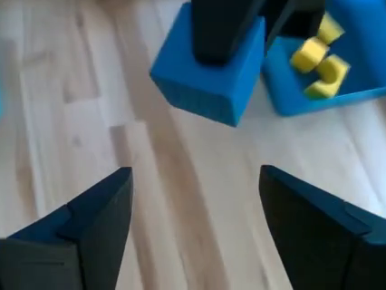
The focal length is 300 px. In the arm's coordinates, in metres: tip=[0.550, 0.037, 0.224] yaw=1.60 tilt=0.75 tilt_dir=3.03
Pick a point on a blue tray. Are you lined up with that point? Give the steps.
Blue tray: at (370, 72)
Spot straight below the gripper: (154, 220)
Offset right in the image ≈ 0.316 m
Offset up in the image ≈ 0.212 m
Image right, in the arm's axes = (cos(yaw), sin(yaw)) = (cos(1.60), sin(1.60)) = (-0.029, 1.000)
Image up, in the arm's axes = (-sin(yaw), cos(yaw)) = (-1.000, -0.029)
Move = offset right × image right + offset up × image up = 0.316 × (-0.029, 1.000) + 0.212 × (-1.000, -0.029) = (-0.221, 0.310) m
Target = tip + move = (0.550, 0.037) + (-0.221, 0.310) = (0.329, 0.347) m
Length of the move = √((-0.221)² + 0.310²) = 0.381 m
Lined up (within 0.02 m)? 0.381 ≥ 0.02, so no
